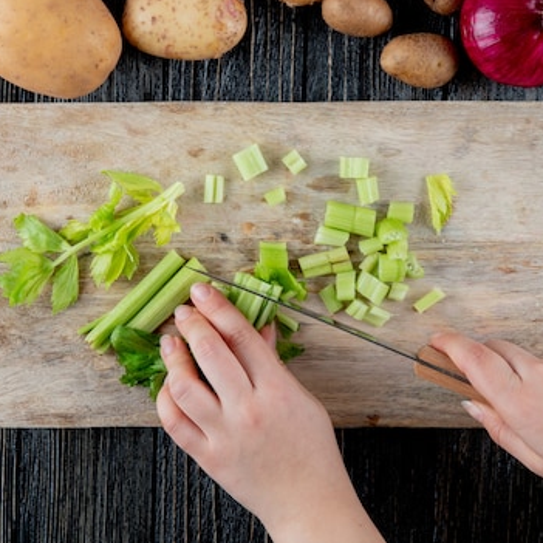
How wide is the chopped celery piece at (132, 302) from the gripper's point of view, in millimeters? 13 millimeters
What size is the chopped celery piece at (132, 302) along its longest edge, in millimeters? 79 millimeters
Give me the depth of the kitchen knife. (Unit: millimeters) 676 millimeters
